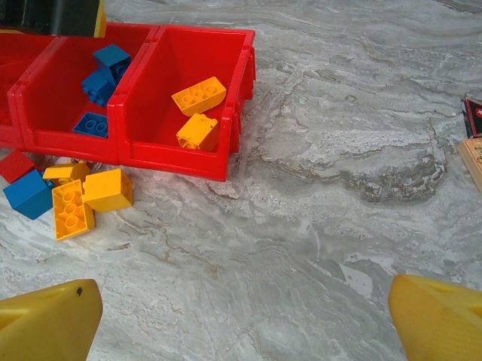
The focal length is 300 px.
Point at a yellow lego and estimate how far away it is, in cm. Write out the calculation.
Pixel: (205, 95)
Edge pixels: (179, 107), (223, 87)
Span in pixels = sqrt((223 - 179)^2 + (107 - 87)^2) = 48 px
Real span: about 6.3 cm
Distance from the camera = focal length * real span / span in pixels = 300 * 6.3 / 48 = 39.4 cm
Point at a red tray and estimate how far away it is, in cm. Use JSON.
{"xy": [173, 56], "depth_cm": 38.1}
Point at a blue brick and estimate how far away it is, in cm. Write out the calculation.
Pixel: (28, 195)
Edge pixels: (18, 179), (41, 214)
Span in pixels = sqrt((41 - 18)^2 + (214 - 179)^2) = 42 px
Real span: about 4.5 cm
Distance from the camera = focal length * real span / span in pixels = 300 * 4.5 / 42 = 32.1 cm
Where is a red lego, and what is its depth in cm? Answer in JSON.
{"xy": [16, 165], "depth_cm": 32.8}
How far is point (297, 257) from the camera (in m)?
0.285
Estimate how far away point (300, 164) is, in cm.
33.9
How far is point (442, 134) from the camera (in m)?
0.346
